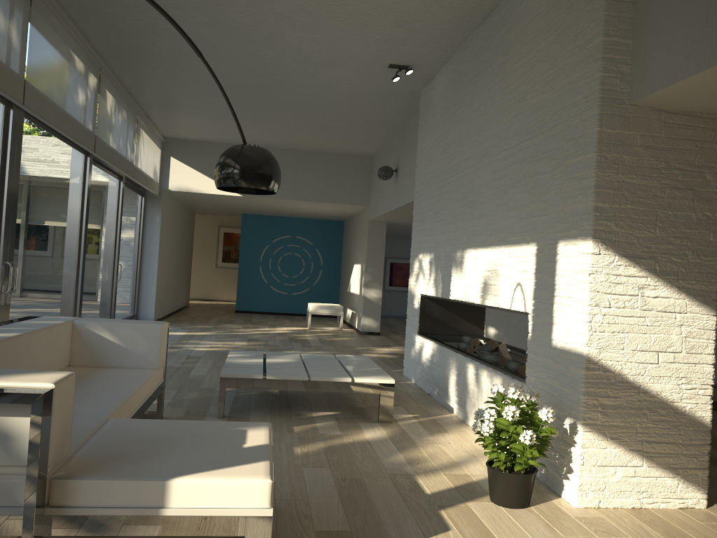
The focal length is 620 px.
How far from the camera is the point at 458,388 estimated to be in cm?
477

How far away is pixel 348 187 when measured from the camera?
1060cm

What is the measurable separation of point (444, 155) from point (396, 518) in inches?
143

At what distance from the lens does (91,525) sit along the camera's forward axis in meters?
1.91

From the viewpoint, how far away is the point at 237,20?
5.09 metres

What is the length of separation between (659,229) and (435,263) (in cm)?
277

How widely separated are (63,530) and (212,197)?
923cm

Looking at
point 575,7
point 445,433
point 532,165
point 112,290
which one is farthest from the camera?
point 112,290

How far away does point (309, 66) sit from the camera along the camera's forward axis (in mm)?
6134

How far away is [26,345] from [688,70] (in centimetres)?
329

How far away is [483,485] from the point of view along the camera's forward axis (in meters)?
3.19

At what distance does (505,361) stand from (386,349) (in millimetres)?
4215

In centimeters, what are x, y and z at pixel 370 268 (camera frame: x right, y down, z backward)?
(20, 13, -1065)

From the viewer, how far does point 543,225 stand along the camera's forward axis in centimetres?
350

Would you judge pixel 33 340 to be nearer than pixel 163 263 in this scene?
Yes

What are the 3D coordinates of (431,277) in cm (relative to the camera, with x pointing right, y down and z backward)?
(68, 16, -578)

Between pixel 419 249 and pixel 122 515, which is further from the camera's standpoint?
pixel 419 249

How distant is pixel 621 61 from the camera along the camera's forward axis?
302cm

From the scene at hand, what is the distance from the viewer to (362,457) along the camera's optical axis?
3.55 m

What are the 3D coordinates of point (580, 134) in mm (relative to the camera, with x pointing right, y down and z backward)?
(1125, -642, -3142)

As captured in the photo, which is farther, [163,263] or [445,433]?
[163,263]

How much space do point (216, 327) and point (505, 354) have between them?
6.52 metres

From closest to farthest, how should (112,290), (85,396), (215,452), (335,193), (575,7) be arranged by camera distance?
(215,452), (85,396), (575,7), (112,290), (335,193)
